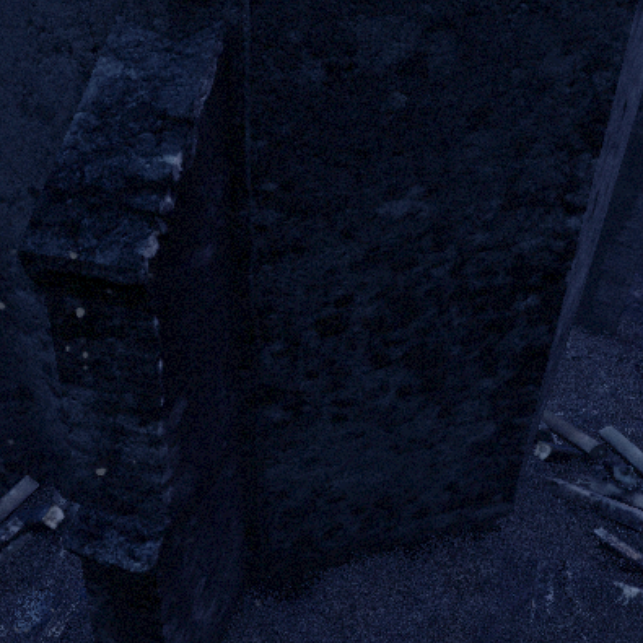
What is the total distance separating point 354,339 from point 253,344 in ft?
2.69

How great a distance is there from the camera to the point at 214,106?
3087 mm

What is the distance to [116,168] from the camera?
110 inches

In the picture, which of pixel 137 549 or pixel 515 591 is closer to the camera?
pixel 137 549

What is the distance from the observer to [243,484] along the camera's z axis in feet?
15.1

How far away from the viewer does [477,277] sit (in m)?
4.33

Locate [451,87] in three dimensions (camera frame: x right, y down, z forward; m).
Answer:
(0.92, -1.64, 3.56)

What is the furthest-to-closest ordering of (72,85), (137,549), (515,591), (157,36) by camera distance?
(515,591)
(72,85)
(137,549)
(157,36)

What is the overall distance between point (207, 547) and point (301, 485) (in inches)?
41.1

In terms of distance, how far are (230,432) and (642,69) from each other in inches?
247

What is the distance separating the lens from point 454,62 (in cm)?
349

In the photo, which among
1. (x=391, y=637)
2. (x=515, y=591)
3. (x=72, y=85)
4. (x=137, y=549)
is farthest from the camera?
(x=515, y=591)

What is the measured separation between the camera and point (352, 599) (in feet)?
16.7

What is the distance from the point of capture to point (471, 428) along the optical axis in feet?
16.8

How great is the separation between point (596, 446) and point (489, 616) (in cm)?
280

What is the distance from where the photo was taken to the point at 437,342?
452 cm

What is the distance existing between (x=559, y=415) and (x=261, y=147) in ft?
21.0

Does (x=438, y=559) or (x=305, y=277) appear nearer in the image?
(x=305, y=277)

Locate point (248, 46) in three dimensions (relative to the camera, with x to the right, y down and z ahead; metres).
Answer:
(-0.42, -1.65, 3.13)

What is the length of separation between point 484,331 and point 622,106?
2677 millimetres

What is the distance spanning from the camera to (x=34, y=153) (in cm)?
418

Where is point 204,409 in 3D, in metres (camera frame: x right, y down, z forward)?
(-0.77, 0.59, 3.60)
